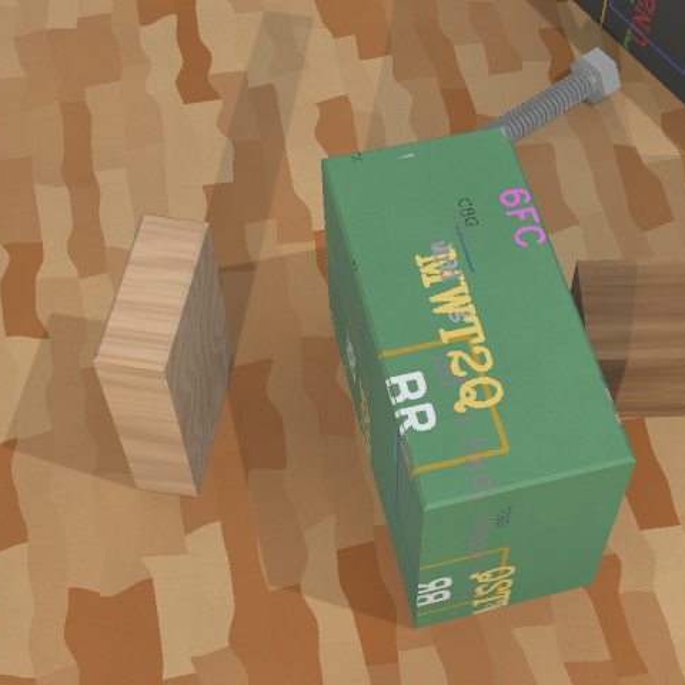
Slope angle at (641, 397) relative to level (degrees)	90 deg
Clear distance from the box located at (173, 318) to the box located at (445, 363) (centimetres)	2.5 centimetres
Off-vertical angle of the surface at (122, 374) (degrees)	0 deg
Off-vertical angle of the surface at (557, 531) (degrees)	0 deg
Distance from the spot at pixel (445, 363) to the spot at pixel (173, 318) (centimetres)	5.3 centimetres
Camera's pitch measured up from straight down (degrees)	32 deg
